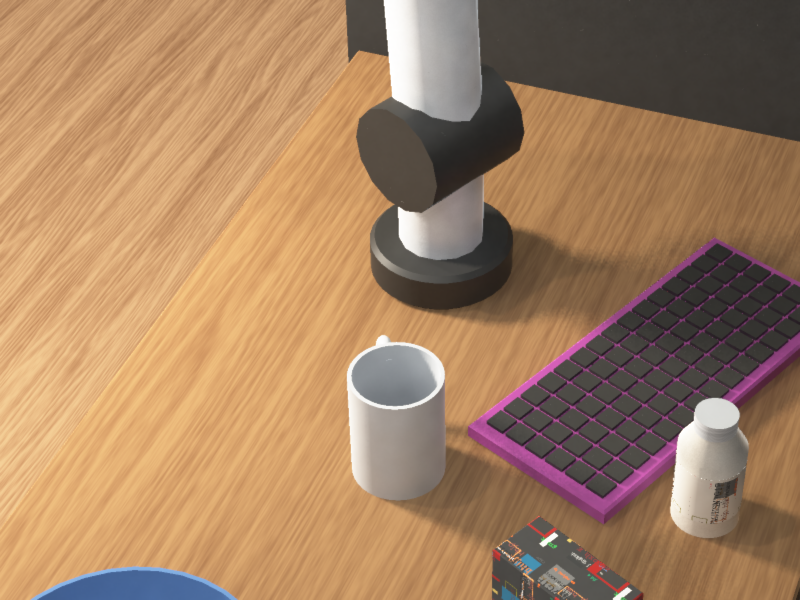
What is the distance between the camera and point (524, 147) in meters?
1.663

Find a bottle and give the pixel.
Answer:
[710,471]

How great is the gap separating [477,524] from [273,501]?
0.487 feet

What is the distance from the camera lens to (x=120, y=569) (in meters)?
1.213

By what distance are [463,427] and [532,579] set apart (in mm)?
335

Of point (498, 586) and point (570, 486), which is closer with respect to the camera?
point (498, 586)

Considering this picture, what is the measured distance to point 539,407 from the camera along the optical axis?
4.569 feet

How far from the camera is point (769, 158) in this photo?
1.642 metres

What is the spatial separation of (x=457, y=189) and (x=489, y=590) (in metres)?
0.328

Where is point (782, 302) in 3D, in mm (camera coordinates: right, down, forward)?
(302, 2, 1471)

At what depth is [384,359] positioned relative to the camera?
1341 millimetres

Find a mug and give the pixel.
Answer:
(397, 435)

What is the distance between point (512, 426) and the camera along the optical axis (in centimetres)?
137.8

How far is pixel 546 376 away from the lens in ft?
4.637

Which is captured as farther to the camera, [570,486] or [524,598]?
[570,486]

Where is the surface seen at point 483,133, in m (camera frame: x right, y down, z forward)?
(0.064, -0.127, 1.422)

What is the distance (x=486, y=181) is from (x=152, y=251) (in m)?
1.152

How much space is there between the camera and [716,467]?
4.149 feet

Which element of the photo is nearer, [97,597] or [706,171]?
[97,597]
